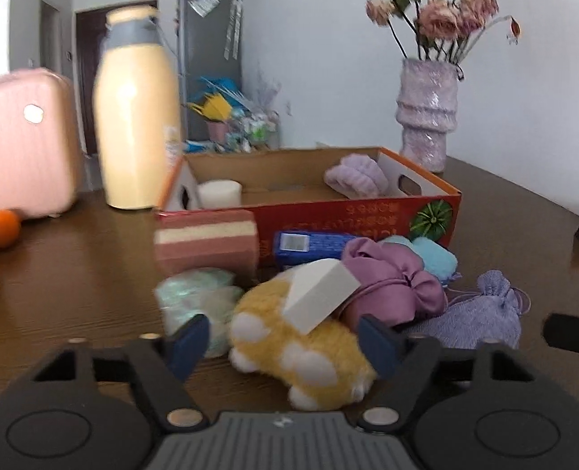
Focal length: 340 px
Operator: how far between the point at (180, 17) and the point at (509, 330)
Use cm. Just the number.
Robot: 319.9
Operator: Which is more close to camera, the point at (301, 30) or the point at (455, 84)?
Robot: point at (455, 84)
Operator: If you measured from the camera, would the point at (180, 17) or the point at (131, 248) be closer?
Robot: point at (131, 248)
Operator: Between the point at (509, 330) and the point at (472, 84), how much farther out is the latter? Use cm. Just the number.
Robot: 50.7
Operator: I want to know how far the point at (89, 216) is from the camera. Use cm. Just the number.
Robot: 45.9
